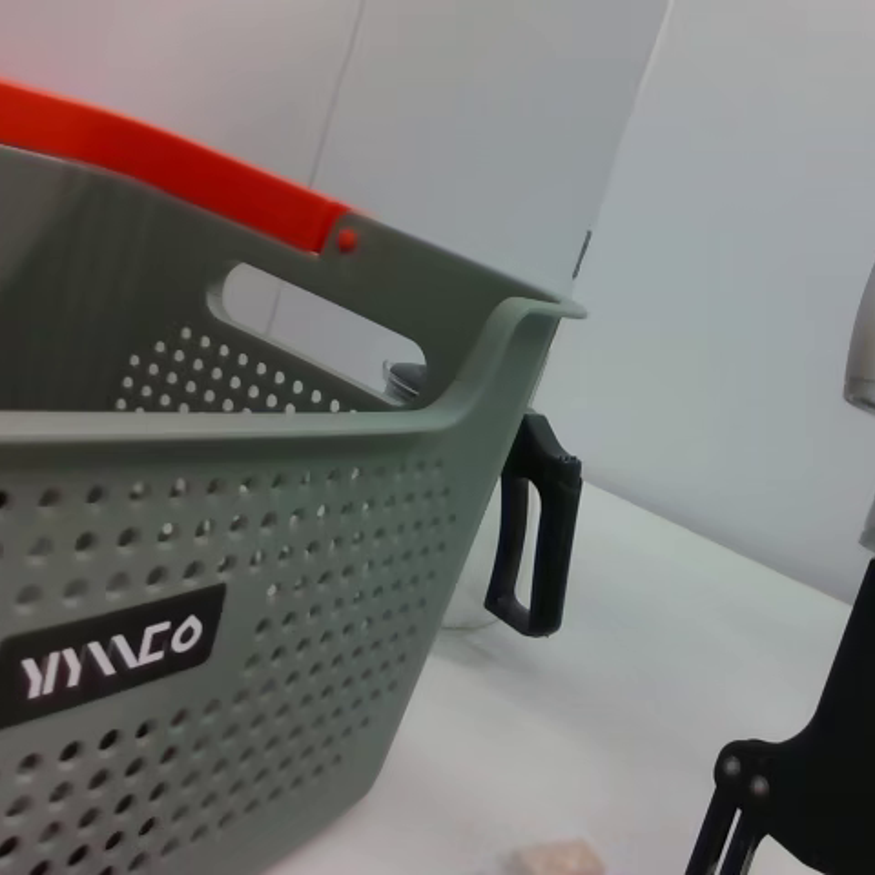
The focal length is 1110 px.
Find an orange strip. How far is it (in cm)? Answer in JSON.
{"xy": [31, 119], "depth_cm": 44.1}
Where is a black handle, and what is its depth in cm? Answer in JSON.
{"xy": [538, 460], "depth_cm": 53.5}
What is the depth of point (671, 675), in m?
0.620
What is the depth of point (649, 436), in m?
0.972
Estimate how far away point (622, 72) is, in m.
0.901
